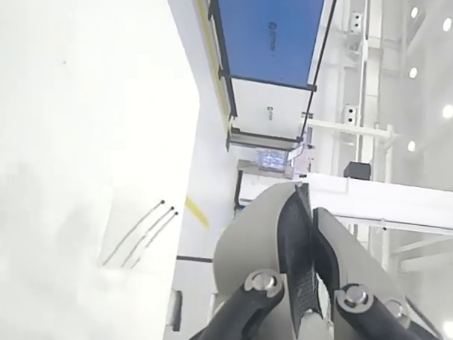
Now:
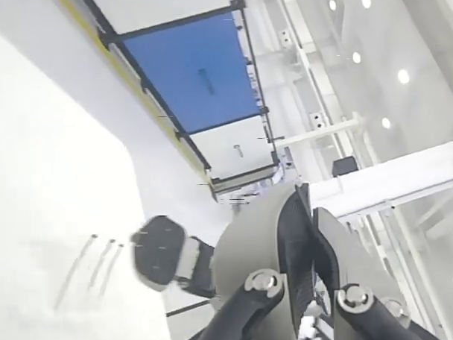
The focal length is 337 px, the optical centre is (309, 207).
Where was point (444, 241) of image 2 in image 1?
[413, 277]
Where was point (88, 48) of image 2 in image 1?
out of view
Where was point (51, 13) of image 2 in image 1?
out of view
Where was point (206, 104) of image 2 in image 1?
[262, 56]
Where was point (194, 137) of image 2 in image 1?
[234, 81]
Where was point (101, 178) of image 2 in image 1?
[175, 122]
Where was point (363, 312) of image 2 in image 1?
on the gripper
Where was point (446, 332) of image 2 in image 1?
out of view
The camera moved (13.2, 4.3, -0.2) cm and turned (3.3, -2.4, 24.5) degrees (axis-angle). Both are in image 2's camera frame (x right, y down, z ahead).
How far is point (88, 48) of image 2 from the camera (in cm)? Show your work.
Match in image 1: out of view, so can't triangulate
Estimated depth ≈ 208.9 cm
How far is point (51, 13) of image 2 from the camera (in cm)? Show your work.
Match in image 1: out of view, so can't triangulate
Estimated depth ≈ 176.6 cm
